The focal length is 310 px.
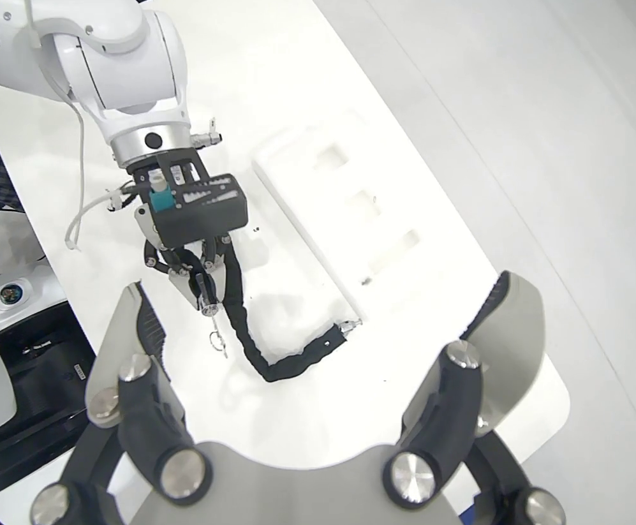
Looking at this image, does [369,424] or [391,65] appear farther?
[391,65]

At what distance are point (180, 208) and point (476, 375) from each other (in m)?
0.197

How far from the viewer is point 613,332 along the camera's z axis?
1.213 meters

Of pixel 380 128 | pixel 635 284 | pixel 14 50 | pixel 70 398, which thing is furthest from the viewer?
pixel 635 284

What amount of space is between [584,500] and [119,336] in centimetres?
172.1

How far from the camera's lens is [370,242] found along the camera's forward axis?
0.468 m

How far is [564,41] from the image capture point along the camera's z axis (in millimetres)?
1519

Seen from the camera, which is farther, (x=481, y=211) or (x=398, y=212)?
(x=481, y=211)

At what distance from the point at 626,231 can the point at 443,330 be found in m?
1.491

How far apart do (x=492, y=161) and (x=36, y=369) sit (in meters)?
1.706

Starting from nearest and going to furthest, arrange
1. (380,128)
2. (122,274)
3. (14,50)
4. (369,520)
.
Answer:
(369,520) < (14,50) < (122,274) < (380,128)

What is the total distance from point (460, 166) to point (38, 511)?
146.1 cm

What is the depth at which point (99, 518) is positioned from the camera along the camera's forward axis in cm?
6.1

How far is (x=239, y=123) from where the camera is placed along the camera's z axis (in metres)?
0.497

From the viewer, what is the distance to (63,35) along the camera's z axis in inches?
8.51

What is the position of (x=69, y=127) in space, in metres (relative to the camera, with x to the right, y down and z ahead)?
(-0.402, -0.218, 0.461)

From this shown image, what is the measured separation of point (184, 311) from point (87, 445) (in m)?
0.396

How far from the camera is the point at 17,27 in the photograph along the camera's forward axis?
0.201 meters

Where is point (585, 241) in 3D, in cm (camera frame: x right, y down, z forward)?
(115.9, -9.1, 128.1)

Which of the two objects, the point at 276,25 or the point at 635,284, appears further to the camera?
the point at 635,284

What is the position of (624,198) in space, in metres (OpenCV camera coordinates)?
(1.436, -0.300, 1.355)

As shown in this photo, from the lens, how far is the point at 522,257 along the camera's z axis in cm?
123.0

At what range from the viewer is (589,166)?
136.6 centimetres
